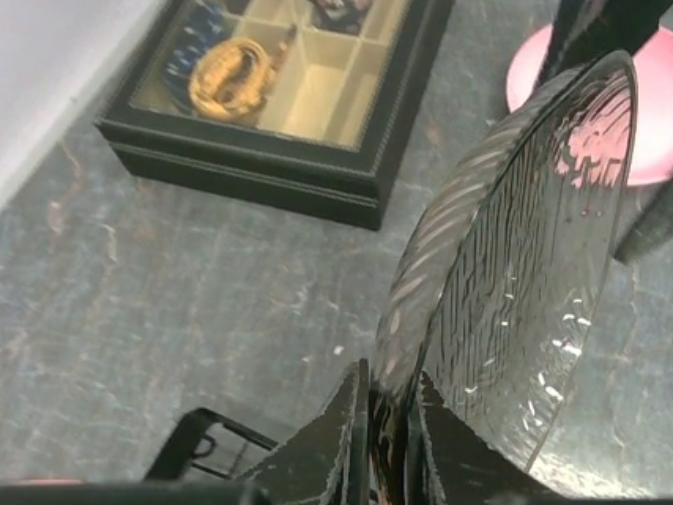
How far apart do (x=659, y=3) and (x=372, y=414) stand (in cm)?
15.9

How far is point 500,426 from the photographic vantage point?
0.186 m

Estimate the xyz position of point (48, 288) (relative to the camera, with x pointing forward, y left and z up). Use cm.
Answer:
(56.4, 25.2, -3.2)

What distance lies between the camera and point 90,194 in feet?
1.987

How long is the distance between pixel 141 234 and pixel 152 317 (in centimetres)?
8.5

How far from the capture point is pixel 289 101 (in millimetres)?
549

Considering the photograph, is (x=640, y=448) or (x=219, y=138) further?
(x=219, y=138)

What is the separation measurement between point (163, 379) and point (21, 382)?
0.119 meters

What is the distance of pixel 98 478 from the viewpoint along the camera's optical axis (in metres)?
0.482

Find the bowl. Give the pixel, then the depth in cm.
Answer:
[514, 250], 16.3 cm

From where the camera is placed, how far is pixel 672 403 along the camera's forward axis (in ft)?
1.491

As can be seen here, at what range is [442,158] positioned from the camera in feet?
1.908

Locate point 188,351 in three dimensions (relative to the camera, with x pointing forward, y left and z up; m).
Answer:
(0.522, 0.122, -0.082)

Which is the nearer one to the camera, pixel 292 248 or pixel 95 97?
pixel 292 248

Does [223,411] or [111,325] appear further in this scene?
[111,325]

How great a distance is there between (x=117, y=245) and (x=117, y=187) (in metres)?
0.063

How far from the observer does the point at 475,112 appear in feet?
1.975

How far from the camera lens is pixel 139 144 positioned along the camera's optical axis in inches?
21.77
